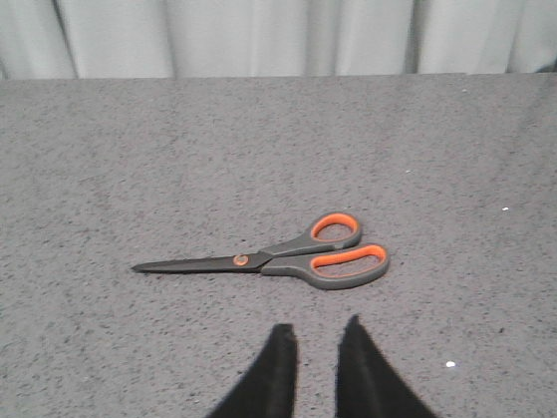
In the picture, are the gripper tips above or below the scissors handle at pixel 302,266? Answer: below
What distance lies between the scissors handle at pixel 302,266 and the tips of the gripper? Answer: 26.6 centimetres
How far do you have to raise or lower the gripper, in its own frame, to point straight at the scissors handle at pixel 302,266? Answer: down 9.6 centimetres
